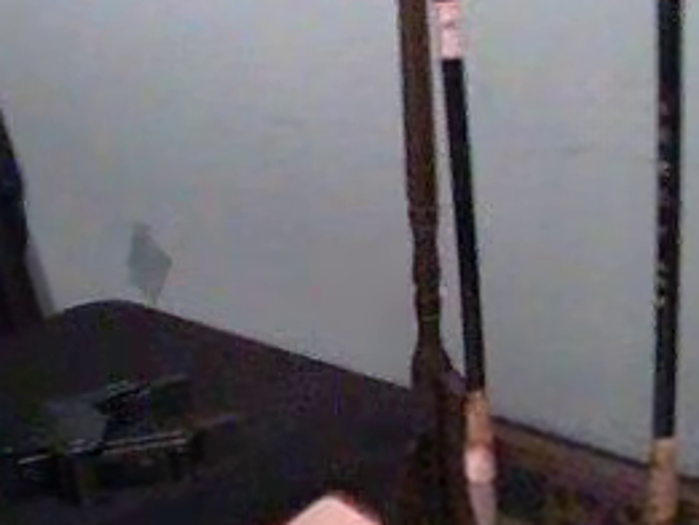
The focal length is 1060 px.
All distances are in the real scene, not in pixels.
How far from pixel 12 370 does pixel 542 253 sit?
18.34 inches

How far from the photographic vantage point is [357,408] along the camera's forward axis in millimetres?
711

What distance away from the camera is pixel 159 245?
2.967 feet

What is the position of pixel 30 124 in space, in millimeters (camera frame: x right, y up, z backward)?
(-298, 129, -976)

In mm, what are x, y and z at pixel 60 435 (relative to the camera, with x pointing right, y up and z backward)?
(-124, -74, -437)

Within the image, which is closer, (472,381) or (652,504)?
(652,504)

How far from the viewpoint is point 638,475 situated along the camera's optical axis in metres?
0.416

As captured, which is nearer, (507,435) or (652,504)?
(652,504)

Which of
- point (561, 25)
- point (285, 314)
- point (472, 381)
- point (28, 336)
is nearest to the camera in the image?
point (472, 381)

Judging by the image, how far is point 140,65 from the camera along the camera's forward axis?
0.829 metres

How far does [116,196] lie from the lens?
92.5cm

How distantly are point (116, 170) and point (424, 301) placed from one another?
1.694 ft

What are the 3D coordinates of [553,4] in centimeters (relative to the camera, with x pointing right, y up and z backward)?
(10.2, 13.0, -56.9)

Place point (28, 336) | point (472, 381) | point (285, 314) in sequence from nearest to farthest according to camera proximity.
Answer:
point (472, 381)
point (285, 314)
point (28, 336)

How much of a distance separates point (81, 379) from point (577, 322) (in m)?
0.403

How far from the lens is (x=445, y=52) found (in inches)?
15.52

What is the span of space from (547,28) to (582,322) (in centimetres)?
16.6

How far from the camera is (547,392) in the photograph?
0.659 metres

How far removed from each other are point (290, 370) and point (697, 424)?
30.0 centimetres

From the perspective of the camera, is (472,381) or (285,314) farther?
(285,314)

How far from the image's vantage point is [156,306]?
94.4 cm

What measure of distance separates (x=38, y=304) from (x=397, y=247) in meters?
0.523

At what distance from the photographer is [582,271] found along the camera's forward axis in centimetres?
61.3
